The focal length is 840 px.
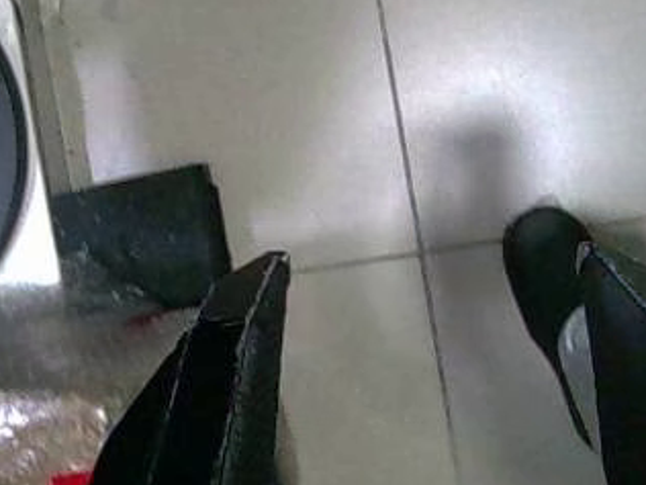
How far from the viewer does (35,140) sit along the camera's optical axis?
655 mm

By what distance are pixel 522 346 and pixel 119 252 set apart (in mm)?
326

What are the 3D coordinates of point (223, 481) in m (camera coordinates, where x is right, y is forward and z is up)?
(-0.009, 0.076, -0.021)

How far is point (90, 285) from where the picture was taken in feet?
2.154

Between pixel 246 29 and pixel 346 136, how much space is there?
117 mm

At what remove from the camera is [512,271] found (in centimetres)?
62.9

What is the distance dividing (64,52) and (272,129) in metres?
0.187

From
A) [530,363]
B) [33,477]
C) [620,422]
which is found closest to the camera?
[620,422]

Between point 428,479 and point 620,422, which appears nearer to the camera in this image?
point 620,422

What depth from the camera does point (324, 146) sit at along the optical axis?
0.652m

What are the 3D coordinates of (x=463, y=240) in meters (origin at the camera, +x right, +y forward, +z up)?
(0.108, 0.645, 0.003)

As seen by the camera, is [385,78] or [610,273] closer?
[610,273]

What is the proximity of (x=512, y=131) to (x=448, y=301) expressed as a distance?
0.141m

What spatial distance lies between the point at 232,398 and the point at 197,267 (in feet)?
1.917

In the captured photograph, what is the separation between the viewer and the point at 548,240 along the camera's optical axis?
612mm

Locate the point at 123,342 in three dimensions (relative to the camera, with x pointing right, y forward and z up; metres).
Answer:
(-0.130, 0.545, -0.064)

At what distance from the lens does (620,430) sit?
0.322 ft

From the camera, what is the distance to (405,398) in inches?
26.50

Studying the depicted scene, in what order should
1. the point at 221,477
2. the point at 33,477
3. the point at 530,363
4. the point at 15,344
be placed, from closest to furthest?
the point at 221,477 → the point at 33,477 → the point at 15,344 → the point at 530,363

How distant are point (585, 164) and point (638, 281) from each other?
21.55 inches

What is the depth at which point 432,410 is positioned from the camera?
0.670m

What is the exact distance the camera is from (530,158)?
62.5 centimetres

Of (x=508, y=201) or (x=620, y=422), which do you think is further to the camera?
(x=508, y=201)
